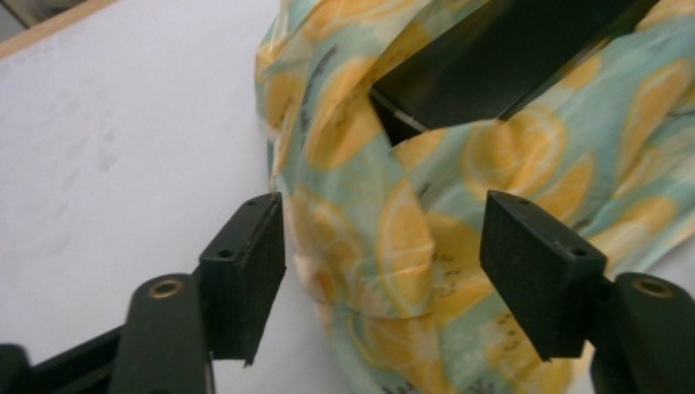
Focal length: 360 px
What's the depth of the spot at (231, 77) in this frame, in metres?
0.243 metres
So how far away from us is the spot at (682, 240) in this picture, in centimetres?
14.0 centimetres
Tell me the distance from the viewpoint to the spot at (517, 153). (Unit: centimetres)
12.4 centimetres
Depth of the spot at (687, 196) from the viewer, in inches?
5.5 inches
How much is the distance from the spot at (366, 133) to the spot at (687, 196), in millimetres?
131 millimetres
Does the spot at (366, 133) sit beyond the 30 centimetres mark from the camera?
nope
